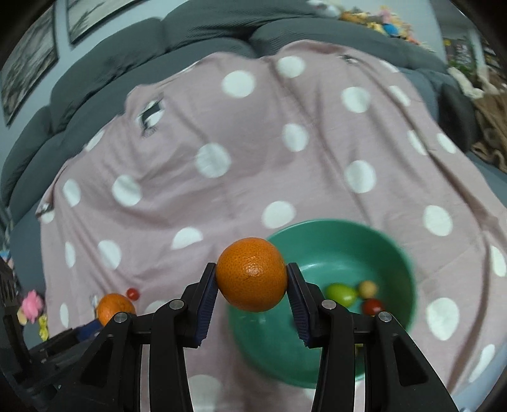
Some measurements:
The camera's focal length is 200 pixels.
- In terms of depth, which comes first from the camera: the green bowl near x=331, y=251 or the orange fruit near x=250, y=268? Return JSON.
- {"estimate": "orange fruit"}
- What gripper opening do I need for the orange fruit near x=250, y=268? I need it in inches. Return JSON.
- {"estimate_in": 1.6}
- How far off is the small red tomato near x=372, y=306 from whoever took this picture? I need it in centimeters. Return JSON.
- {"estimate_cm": 18.7}
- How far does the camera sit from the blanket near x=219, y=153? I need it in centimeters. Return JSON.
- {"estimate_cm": 37.5}
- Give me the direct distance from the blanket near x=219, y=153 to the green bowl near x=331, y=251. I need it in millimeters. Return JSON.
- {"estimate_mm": 276}
